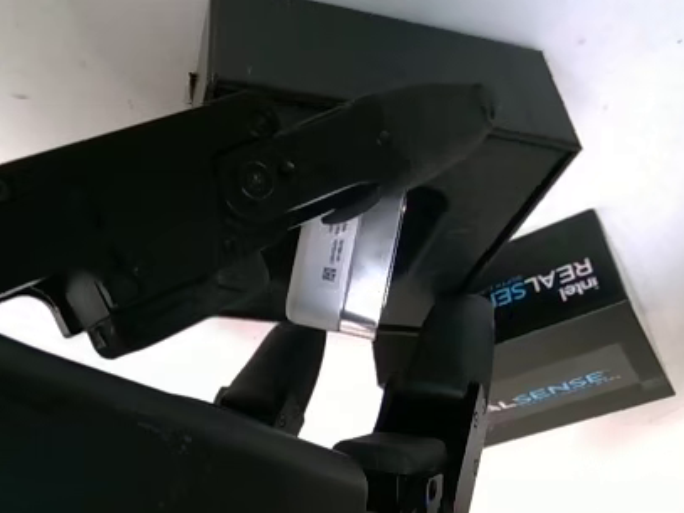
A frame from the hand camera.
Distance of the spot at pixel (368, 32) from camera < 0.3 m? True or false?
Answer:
True.
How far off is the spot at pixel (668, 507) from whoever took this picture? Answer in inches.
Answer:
Close to 22.2 in.
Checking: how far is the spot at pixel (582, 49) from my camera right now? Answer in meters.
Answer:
About 0.182 m from the camera.
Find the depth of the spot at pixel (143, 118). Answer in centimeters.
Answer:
Somewhere near 18.8 cm.
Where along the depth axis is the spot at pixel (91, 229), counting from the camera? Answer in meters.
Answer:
Estimated at 0.078 m.
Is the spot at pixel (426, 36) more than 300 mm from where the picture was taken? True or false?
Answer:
False.
